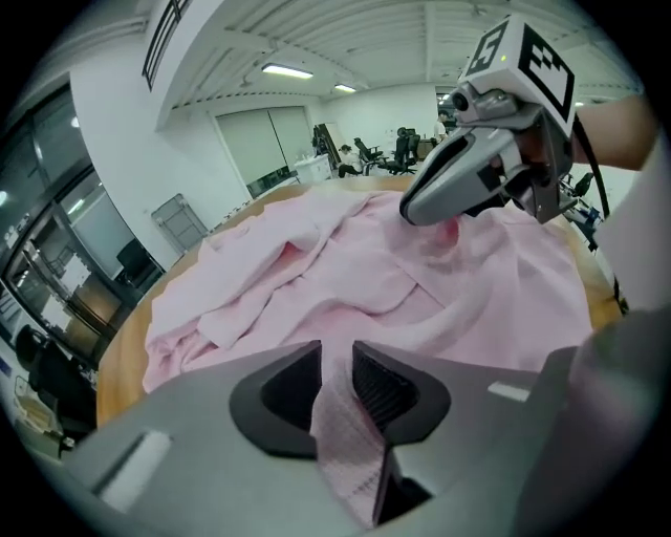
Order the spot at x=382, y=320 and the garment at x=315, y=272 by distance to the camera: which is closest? spot at x=382, y=320
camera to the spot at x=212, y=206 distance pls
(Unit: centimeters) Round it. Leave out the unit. 265
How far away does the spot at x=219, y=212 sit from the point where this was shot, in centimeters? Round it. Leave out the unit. 282
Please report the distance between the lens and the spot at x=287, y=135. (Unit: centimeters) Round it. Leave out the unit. 398
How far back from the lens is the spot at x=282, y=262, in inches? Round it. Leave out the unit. 8
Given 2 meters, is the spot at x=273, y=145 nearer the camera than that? No.
